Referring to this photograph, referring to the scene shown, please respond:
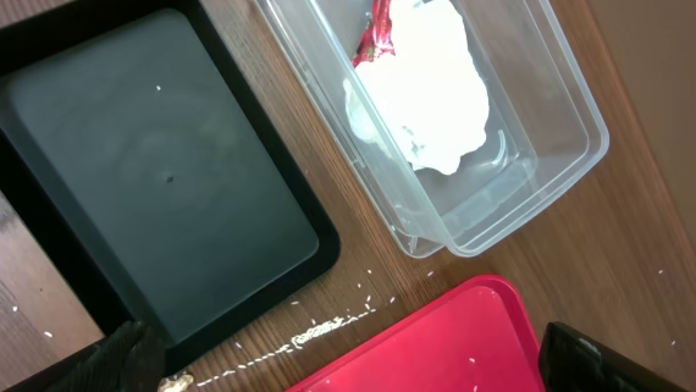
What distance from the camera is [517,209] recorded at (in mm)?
321

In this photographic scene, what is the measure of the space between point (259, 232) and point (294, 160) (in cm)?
7.2

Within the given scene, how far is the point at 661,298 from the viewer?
49.6 centimetres

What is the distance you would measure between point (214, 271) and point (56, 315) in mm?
122

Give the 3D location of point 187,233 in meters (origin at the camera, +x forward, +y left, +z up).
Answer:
(0.336, 0.136, -0.032)

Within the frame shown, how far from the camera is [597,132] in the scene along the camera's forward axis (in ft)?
1.12

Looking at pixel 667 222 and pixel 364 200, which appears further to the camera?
pixel 667 222

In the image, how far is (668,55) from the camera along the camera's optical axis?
50.9 cm

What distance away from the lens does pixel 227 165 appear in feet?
1.14

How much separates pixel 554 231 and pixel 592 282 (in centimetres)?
8.4

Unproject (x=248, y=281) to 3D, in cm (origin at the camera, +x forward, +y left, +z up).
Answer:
(34.9, 8.8, -7.5)

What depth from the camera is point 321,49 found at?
1.057ft

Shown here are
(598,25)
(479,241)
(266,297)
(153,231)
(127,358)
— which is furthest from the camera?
(598,25)

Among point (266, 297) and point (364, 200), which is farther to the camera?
point (364, 200)

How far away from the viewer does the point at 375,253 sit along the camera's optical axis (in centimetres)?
38.6

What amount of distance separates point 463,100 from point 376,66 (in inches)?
3.41

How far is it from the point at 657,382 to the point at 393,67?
0.34m

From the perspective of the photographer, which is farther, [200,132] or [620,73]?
[620,73]

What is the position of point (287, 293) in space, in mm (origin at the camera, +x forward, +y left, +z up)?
(352, 54, -87)

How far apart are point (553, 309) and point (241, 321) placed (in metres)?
0.35

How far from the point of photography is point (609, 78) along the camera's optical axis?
481mm

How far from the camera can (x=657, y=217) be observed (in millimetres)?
498

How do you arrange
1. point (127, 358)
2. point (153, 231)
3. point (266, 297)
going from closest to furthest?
point (127, 358) → point (153, 231) → point (266, 297)
